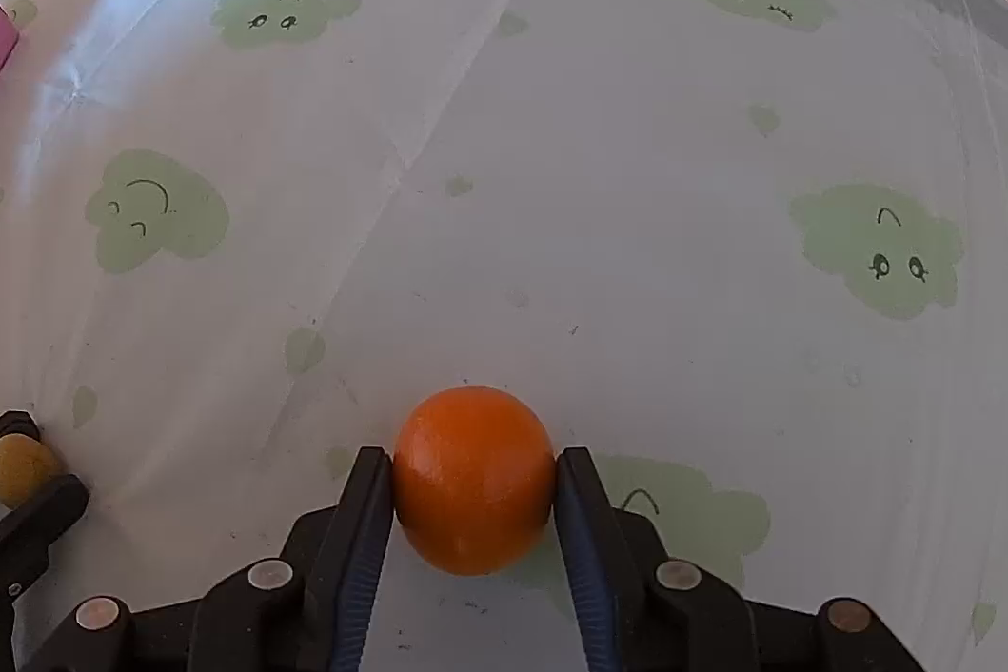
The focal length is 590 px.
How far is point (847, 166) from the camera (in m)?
0.16
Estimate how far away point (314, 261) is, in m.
0.16
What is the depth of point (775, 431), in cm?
13.4
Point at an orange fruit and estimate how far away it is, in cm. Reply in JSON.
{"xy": [471, 452], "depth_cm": 11.0}
